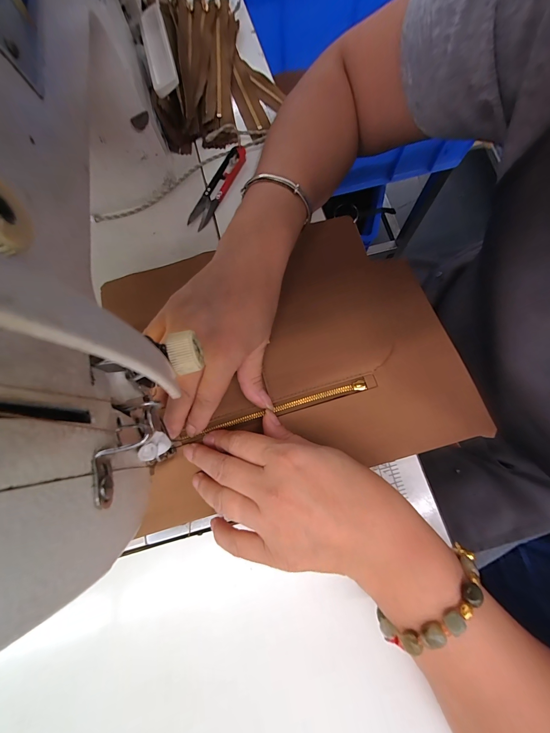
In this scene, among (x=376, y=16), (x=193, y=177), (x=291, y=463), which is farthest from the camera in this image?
(x=193, y=177)

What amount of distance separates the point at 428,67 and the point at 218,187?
20.2cm

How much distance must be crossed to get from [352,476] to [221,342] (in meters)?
0.12

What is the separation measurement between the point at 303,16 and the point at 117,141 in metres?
0.61

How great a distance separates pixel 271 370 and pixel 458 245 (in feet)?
4.29

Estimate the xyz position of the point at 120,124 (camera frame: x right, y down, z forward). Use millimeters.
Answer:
(-129, -202, 237)

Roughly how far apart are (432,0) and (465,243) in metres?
1.23

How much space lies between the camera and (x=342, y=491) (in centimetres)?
17.9

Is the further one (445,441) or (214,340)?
(445,441)

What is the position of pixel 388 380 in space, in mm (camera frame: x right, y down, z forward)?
(98, 12, 246)

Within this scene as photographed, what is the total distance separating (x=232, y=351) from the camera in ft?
0.65

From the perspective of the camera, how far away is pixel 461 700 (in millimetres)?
160

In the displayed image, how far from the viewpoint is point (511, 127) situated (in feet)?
0.67

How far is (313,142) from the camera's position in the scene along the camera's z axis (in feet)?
0.79

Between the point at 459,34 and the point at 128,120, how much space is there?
25.0 cm

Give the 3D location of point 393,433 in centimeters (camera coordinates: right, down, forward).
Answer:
(9.7, 5.5, 23.4)

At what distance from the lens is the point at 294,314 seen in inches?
10.41

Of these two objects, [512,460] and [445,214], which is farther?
[445,214]

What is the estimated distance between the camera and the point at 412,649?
0.519 ft

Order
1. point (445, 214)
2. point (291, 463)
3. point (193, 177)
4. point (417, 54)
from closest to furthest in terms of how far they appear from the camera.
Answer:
1. point (291, 463)
2. point (417, 54)
3. point (193, 177)
4. point (445, 214)

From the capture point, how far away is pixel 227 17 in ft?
1.16

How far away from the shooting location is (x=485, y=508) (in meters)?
0.34

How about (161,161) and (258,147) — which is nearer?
(161,161)
